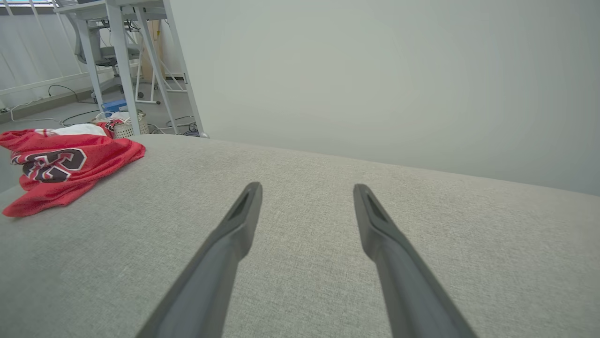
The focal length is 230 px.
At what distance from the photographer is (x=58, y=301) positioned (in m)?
0.207

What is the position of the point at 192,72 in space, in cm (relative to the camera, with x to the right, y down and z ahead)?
(-34.5, -31.0, 73.9)

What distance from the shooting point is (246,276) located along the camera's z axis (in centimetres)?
21.9

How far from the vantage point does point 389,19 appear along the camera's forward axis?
0.465 meters

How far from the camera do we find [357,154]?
2.127 ft

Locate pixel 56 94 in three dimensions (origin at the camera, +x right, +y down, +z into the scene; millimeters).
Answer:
(-2493, -753, 2234)

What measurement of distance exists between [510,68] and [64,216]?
2.590 feet

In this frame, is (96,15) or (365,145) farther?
(96,15)

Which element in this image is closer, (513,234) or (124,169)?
(513,234)

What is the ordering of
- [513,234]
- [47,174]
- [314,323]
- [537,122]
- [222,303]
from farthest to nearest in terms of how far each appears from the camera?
[537,122] → [47,174] → [513,234] → [314,323] → [222,303]

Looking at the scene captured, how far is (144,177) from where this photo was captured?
1.232ft

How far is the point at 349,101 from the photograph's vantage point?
0.584 m

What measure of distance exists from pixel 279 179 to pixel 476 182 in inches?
12.33

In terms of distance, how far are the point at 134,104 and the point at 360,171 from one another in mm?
1235

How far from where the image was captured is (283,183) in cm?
34.6

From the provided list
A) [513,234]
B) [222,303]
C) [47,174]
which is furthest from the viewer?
[47,174]

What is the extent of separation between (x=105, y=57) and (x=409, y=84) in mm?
2376

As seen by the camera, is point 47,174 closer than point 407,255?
No

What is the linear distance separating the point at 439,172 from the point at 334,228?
0.246 metres

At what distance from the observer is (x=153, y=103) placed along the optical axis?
2.213 metres

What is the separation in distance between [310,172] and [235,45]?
47.4 centimetres

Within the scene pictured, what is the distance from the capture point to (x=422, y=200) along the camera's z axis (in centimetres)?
30.9

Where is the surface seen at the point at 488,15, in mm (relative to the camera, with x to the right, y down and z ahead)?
(346, -278, 402)
